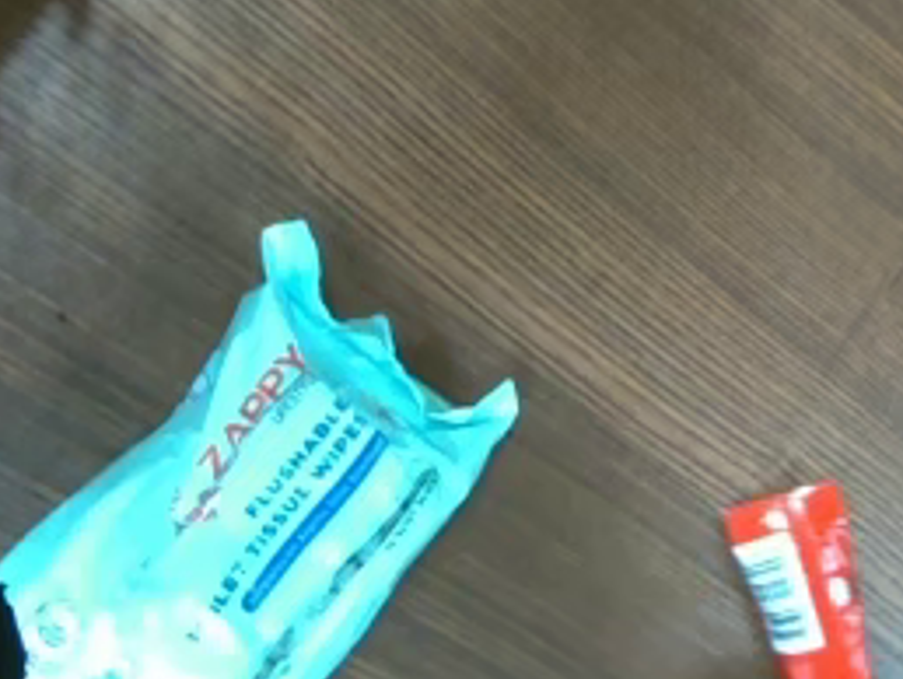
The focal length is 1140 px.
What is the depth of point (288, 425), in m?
0.25
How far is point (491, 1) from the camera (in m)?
0.30
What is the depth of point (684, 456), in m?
0.32
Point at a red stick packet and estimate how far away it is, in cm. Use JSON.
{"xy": [789, 530], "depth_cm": 32.7}
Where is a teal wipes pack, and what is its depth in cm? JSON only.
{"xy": [201, 586], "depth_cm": 24.4}
